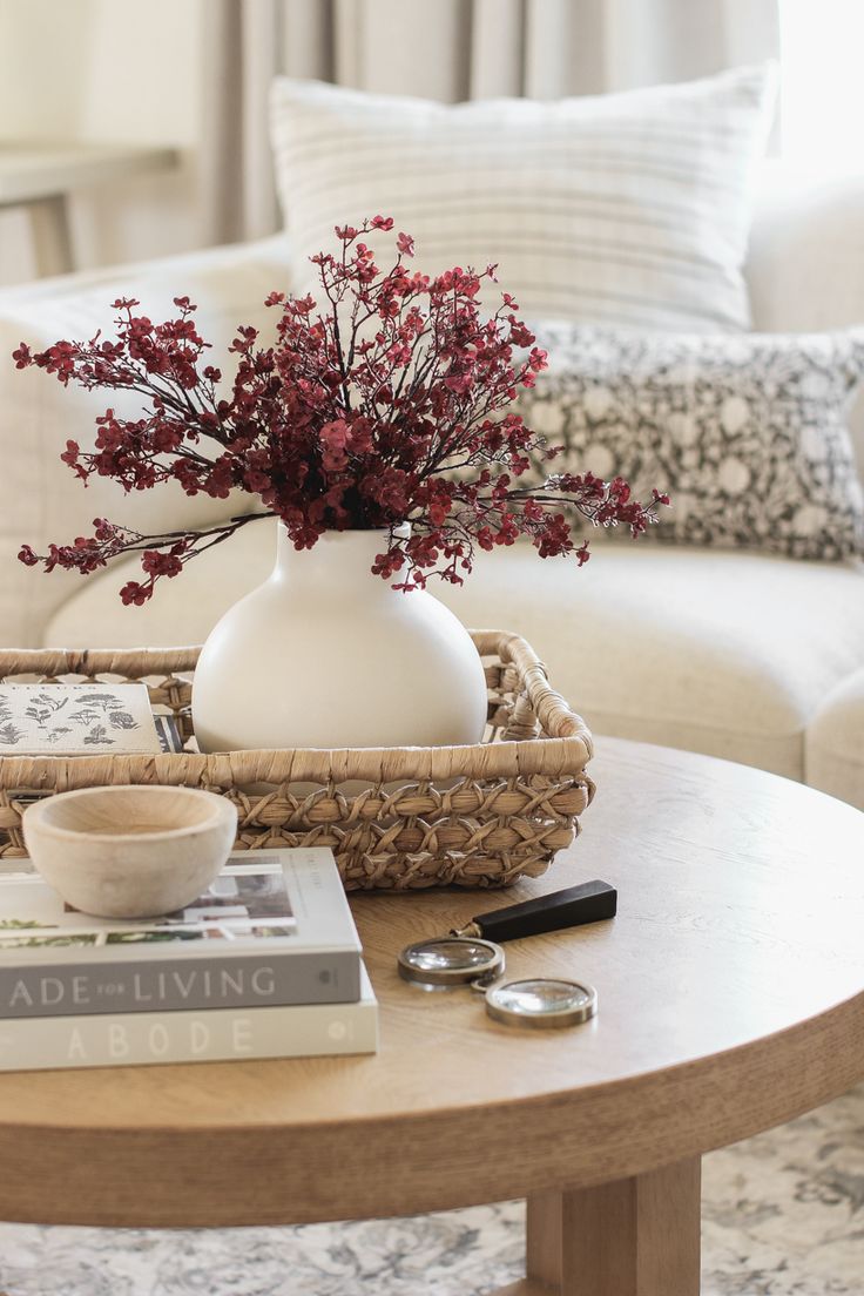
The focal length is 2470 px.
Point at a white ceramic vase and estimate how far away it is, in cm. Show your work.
Location: (337, 660)
Edge pixels: (200, 660), (479, 662)
Size in pixels = sqrt((479 - 200)^2 + (662 - 660)^2) = 279 px
Physical size ≈ 21.1 cm
Depth = focal length * physical size / size in pixels = 2470 * 21.1 / 279 = 186.8 cm
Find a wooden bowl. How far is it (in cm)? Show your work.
Location: (132, 846)
Edge pixels: (27, 849), (233, 844)
Size in pixels = sqrt((233 - 27)^2 + (849 - 844)^2) = 206 px
Physical size ≈ 13.1 cm
Depth = focal length * physical size / size in pixels = 2470 * 13.1 / 206 = 157.1 cm
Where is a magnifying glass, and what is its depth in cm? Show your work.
Location: (488, 957)
Edge pixels: (405, 980), (613, 915)
Size in pixels = sqrt((613 - 405)^2 + (980 - 915)^2) = 218 px
Physical size ≈ 14.7 cm
Depth = focal length * physical size / size in pixels = 2470 * 14.7 / 218 = 166.6 cm
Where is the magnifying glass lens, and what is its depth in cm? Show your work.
Location: (541, 1001)
Edge pixels: (486, 1001), (596, 1001)
Size in pixels = 596 - 486 = 110 px
Physical size ≈ 7.1 cm
Depth = focal length * physical size / size in pixels = 2470 * 7.1 / 110 = 159.4 cm
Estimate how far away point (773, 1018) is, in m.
1.590
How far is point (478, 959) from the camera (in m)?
1.673
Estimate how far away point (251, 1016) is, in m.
1.540
